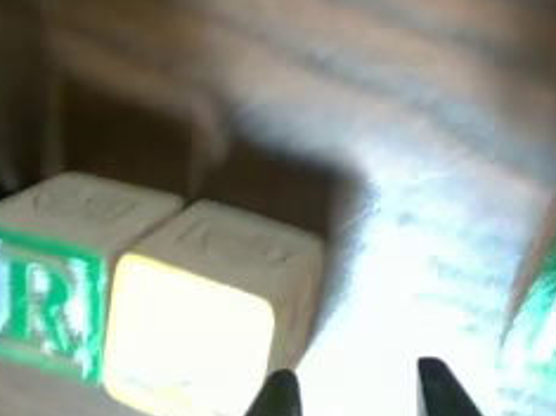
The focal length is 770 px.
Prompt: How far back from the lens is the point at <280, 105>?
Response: About 5.9 inches.

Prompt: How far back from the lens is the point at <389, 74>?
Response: About 5.5 inches.

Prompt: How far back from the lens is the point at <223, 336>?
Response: About 5.3 inches.

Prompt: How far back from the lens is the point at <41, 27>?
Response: About 6.5 inches.

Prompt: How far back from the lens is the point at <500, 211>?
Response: About 5.6 inches.

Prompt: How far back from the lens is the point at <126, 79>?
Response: About 6.3 inches.

